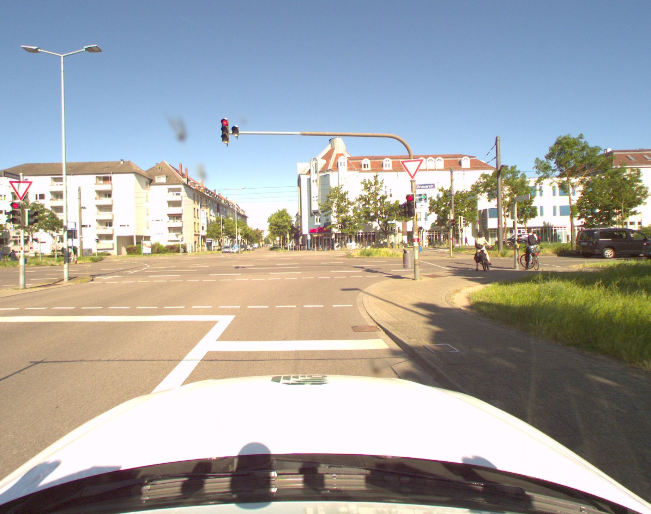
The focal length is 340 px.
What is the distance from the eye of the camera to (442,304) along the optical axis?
27.0 ft

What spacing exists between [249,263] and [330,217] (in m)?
36.9

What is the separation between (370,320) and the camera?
704 cm

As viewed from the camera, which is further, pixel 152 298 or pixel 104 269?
pixel 104 269

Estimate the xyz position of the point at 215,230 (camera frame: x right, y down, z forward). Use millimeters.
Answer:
(-24296, -5690, 72795)

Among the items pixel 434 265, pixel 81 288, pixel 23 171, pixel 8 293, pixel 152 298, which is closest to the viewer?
pixel 152 298

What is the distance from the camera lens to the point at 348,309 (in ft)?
26.6

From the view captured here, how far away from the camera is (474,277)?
13090mm

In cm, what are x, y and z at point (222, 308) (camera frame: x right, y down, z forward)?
(-249, 123, 805)

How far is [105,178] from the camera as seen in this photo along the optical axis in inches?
2326

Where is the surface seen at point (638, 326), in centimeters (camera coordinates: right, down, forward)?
(398, 86, 483)

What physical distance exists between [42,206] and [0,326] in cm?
5471

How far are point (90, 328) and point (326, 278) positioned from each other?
30.7 ft

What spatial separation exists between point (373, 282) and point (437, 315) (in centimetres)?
556

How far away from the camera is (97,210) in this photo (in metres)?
58.9

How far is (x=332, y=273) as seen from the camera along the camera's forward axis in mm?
16200

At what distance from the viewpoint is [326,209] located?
53.0 meters

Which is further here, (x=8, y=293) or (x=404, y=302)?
(x=8, y=293)

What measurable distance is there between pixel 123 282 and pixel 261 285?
254 inches

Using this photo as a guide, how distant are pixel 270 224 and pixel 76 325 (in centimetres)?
7263

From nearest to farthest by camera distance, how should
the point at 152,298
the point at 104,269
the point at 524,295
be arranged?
the point at 524,295 → the point at 152,298 → the point at 104,269

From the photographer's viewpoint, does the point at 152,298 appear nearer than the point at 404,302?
No

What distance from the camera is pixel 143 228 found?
6234cm
